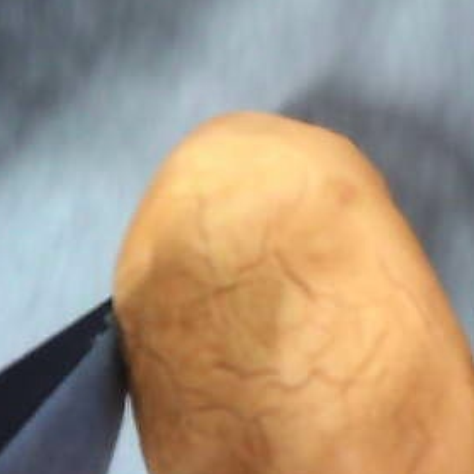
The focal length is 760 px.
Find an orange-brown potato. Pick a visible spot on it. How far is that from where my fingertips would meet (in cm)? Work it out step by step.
Where the fingertips would meet: pixel (320, 316), depth: about 13.4 cm
Orange-brown potato: pixel (304, 383), depth: about 9.4 cm
Forward = object depth - fingertip depth = 9.4 - 13.4 = -4.0 cm
Right of the fingertips: about -0.2 cm
Down from the fingertips: about 0.0 cm
Distance = sqrt(forward^2 + right^2 + down^2) = sqrt((-4.0)^2 + (-0.2)^2 + 0.0^2) = 4.0 cm
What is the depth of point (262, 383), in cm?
9.5
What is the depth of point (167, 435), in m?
0.100
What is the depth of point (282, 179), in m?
0.107
